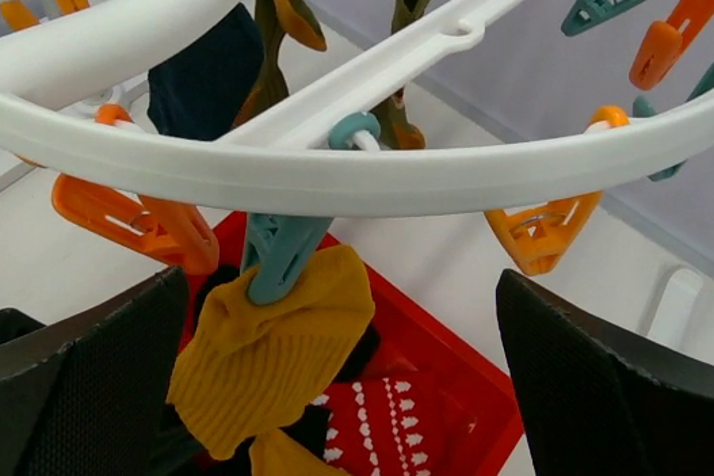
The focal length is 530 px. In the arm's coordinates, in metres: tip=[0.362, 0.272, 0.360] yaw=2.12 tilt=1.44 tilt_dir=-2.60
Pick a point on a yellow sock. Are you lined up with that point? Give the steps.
Yellow sock: at (256, 362)
Where the gripper would land if it went straight down: (340, 273)
Offset right in the image ≈ -0.027 m
Offset up in the image ≈ -0.008 m
Image right, in the arm's axes = (cos(yaw), sin(yaw)) = (cos(2.12), sin(2.12)) = (-0.522, 0.853)
Image up, in the arm's axes = (-sin(yaw), cos(yaw)) = (-0.853, -0.522)
Move = offset right × image right + offset up × image up = -0.027 × (-0.522, 0.853) + (-0.008) × (-0.853, -0.522) = (0.021, -0.019) m
New position = tip + move = (0.362, 0.272) + (0.021, -0.019) = (0.383, 0.253) m
Distance to move = √(0.021² + (-0.019)²) = 0.028 m
Lined up (within 0.02 m)? 0.028 ≥ 0.02, so no
